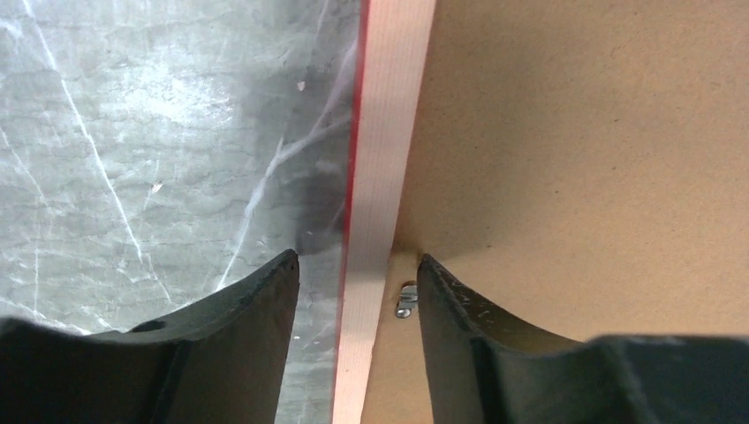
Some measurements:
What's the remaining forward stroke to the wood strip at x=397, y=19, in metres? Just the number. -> 0.024
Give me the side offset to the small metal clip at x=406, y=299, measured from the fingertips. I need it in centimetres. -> right by 2.1
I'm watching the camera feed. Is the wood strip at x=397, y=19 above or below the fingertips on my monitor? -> above
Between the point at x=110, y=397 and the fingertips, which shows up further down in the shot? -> the point at x=110, y=397
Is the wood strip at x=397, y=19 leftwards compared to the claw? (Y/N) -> N
